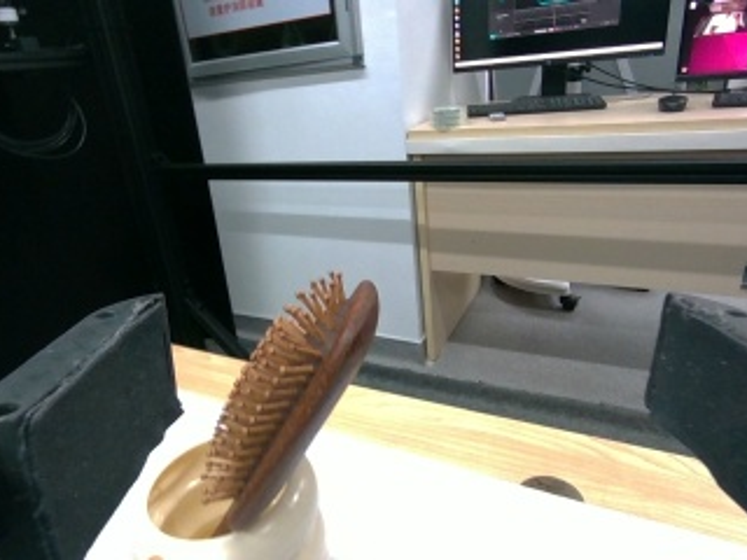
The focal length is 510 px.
The hairbrush — real length? (Unit: centimeters)
Roughly 11.0 centimeters.
